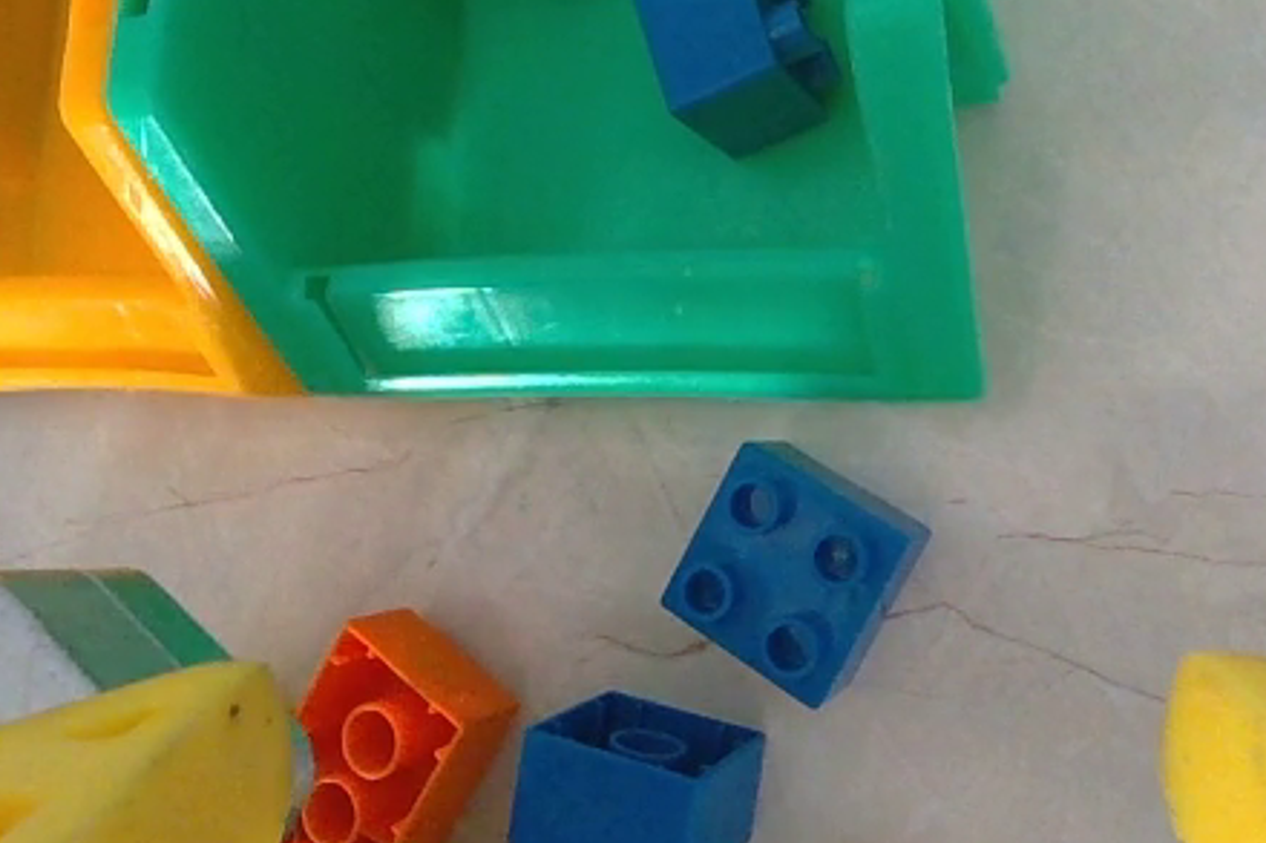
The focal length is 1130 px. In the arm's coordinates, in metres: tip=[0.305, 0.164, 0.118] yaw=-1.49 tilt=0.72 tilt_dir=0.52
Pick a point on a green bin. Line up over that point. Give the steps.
Green bin: at (634, 315)
Where the gripper would land: (941, 602)
Error right in the image ≈ -0.037 m
Error up in the image ≈ 0.045 m
Image right, in the arm's axes = (cos(yaw), sin(yaw)) = (cos(-1.49), sin(-1.49)) = (0.081, -0.997)
Image up, in the arm's axes = (-sin(yaw), cos(yaw)) = (0.997, 0.081)
Move = error right × image right + error up × image up = -0.037 × (0.081, -0.997) + 0.045 × (0.997, 0.081) = (0.042, 0.041) m
Goal = tip + move = (0.305, 0.164) + (0.042, 0.041) = (0.347, 0.205) m
Distance to move = √(0.042² + 0.041²) = 0.059 m
Lined up before moving (within 0.02 m)? 0.059 ≥ 0.02, so no
